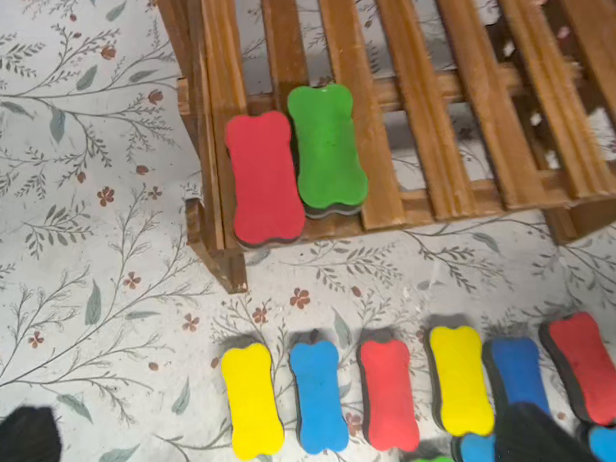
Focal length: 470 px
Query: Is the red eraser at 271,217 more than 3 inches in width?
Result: No
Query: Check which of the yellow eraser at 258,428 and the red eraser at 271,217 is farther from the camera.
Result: The yellow eraser lies farther out.
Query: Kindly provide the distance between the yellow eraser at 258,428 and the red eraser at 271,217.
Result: approx 7.2 inches
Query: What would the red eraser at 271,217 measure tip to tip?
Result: Looks like 2.6 inches.
